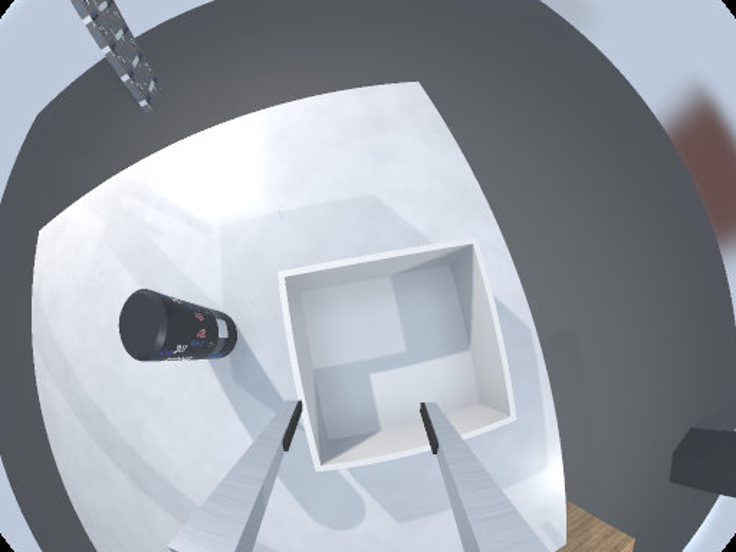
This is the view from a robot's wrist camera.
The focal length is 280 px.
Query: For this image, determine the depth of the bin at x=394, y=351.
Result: Approximately 28.1 centimetres.
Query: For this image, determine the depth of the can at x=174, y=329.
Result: Approximately 16.3 centimetres.
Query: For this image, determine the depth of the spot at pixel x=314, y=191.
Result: Approximately 32.5 centimetres.
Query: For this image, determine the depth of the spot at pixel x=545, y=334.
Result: Approximately 112.9 centimetres.
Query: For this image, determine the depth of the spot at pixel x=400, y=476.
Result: Approximately 24.9 centimetres.
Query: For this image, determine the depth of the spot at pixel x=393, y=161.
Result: Approximately 34.0 centimetres.
